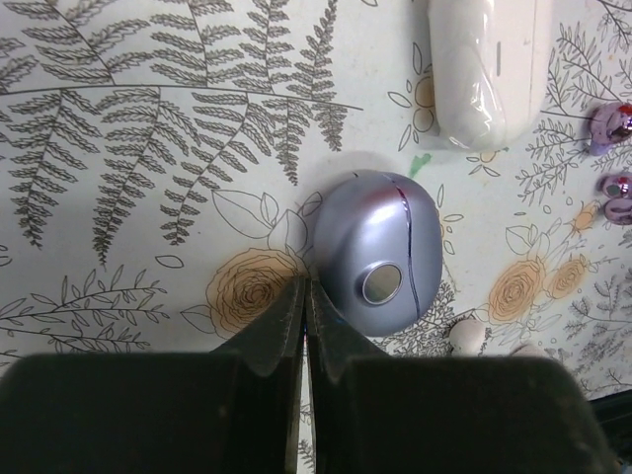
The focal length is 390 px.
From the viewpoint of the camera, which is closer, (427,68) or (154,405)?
(154,405)

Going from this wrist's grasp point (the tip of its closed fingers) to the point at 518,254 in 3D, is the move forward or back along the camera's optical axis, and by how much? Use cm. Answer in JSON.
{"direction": "forward", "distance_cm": 5.0}

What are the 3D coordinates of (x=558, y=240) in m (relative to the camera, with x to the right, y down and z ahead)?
(0.136, 0.000, 0.208)

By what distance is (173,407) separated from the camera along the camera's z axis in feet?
0.104

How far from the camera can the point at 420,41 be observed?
0.435 ft

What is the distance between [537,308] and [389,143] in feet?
0.504

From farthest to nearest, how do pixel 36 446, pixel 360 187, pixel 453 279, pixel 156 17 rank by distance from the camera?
pixel 453 279
pixel 360 187
pixel 156 17
pixel 36 446

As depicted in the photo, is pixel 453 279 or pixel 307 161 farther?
pixel 453 279

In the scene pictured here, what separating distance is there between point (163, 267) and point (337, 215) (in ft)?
0.199

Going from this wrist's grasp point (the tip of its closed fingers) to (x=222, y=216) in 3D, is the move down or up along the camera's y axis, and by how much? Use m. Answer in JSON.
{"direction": "up", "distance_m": 0.026}

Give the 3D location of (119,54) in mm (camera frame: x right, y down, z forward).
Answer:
(-50, -49, 102)

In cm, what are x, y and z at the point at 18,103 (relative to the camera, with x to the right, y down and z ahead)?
(-7.4, -3.5, 9.8)

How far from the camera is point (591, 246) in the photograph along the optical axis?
22.3 cm

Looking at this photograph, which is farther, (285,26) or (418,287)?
(418,287)

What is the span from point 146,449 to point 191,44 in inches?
4.23

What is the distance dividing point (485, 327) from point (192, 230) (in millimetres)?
170

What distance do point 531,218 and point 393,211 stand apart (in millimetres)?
108

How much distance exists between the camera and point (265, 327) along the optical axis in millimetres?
96

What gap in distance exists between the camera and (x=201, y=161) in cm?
12.1

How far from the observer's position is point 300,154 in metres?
0.133

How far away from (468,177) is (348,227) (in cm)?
7.3

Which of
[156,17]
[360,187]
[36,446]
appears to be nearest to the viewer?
[36,446]

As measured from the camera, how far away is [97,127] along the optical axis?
0.350ft

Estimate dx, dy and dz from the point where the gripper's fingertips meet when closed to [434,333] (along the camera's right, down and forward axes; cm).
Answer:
(6.7, 3.0, 4.9)

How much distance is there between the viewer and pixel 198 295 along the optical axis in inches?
5.48

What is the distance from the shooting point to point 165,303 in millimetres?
136

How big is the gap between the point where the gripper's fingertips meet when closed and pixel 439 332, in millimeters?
91
